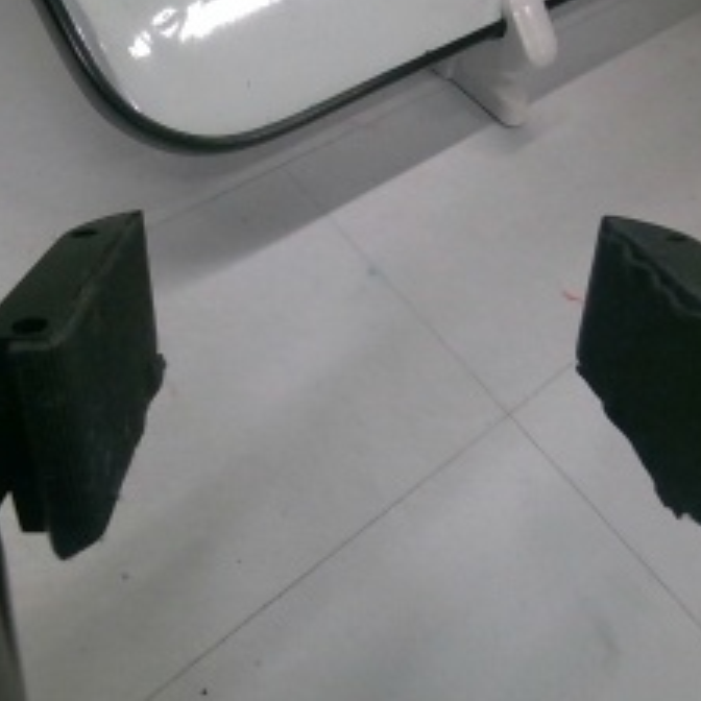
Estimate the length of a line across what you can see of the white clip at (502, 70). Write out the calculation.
Physical size ≈ 3.1 cm
Opposite edges: (477, 100), (549, 17)
Size in the image = √((549 - 477)² + (100 - 17)²) = 110 px
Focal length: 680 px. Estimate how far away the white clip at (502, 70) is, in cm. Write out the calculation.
Depth = focal length × physical size / size in the image = 680 × 3.1 / 110 = 19.2 cm
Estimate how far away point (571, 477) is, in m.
0.156
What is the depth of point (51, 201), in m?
0.178
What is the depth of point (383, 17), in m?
0.169
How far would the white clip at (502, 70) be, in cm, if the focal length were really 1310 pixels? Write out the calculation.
Depth = focal length × physical size / size in the image = 1310 × 3.1 / 110 = 36.9 cm
